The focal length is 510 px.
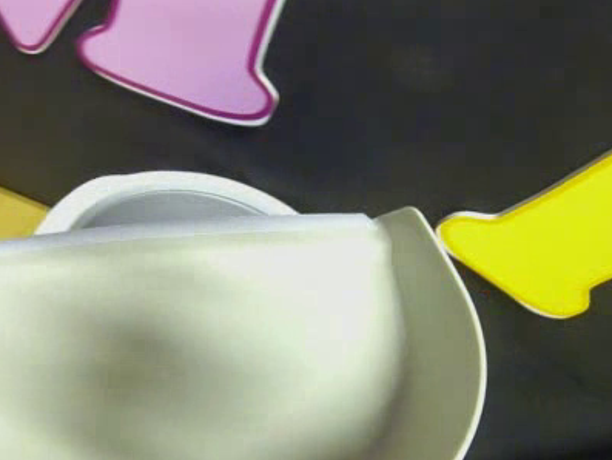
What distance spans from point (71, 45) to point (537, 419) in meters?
0.656

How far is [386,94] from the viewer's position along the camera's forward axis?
1.036 feet

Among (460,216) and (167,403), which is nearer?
(167,403)

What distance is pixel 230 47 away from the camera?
31.3 cm

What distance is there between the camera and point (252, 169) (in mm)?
406

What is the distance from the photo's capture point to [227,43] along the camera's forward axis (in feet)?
1.021

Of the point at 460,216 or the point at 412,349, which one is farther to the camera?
the point at 460,216

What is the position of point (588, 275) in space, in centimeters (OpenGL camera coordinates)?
(23.3, -2.2, -36.0)

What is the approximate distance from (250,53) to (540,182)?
213mm

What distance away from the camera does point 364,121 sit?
13.32 inches

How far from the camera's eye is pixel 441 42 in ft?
0.892

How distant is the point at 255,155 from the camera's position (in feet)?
1.292

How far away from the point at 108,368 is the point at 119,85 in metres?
0.287

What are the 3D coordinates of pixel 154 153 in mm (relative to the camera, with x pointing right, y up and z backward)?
(-127, 81, -422)

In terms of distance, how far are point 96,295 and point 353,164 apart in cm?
24.7

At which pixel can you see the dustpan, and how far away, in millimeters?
(170, 385), 160 millimeters

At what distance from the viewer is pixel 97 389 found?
6.02 inches

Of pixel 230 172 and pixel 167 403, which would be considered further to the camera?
pixel 230 172
